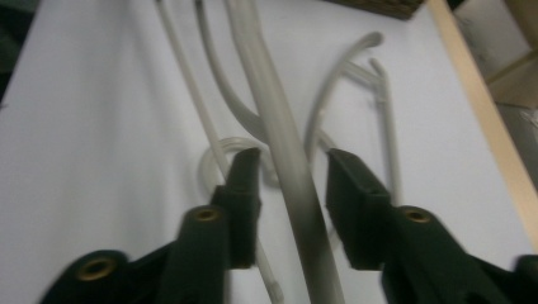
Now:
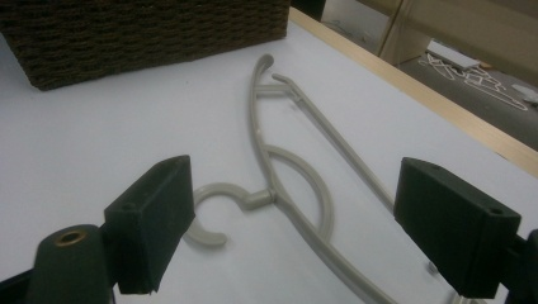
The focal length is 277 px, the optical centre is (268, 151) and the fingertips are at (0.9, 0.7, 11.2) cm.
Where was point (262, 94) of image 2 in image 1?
[347, 73]
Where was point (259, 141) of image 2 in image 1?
[317, 122]
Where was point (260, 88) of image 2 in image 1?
[350, 66]
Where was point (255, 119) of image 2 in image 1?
[326, 97]
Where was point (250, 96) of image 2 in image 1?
[335, 69]
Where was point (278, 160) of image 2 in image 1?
[323, 151]
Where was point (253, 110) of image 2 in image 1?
[329, 86]
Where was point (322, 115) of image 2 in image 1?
[393, 131]
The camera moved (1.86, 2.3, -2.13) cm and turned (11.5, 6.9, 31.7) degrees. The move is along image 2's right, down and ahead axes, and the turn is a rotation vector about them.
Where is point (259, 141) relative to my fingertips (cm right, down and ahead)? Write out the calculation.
Same point in image 1: (317, 122)
Lens distortion: small
Without the rotation = (317, 122) rotated by (-11.5, -6.9, -31.7) degrees = (277, 163)
Parallax in y = 163 − 141 = 22 px
Pixels from centre = 163 − 151 = 12 px
Depth = (focal length × move down − pixels from centre × move ahead) / parallax = (277 × 2.3 − 12 × (-2.13)) / 22 = (637.1 − (-25.56)) / 22 = 662.66 / 22 = 30.1 cm
Right of the camera = (x − centre x) × depth / focal length = (259 − 268) × 30.1 / 277 = -1.0 cm
Down from the camera = (y − centre y) × depth / focal length = (141 − 151) × 30.1 / 277 = -1.1 cm
Offset = (right, down, depth) − fingertips = (-1.0, -1.1, 30.1) − (0.9, 0.7, 11.2) = (-1.9, -1.8, 18.9) cm
If I closed now, would that point be between the fingertips? no
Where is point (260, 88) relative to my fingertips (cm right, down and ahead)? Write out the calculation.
Same point in image 1: (350, 66)
Lens distortion: small, but the shift is too small to rely on once the turn is undone
Depth by eye ≈ 36.2 cm
Right of the camera ≈ -1.0 cm
Down from the camera ≈ -8.4 cm
Offset = (right, down, depth) − fingertips = (-1.0, -8.4, 36.2) − (0.9, 0.7, 11.2) = (-1.9, -9.1, 25.0) cm
If I closed now, would that point be between the fingertips? no
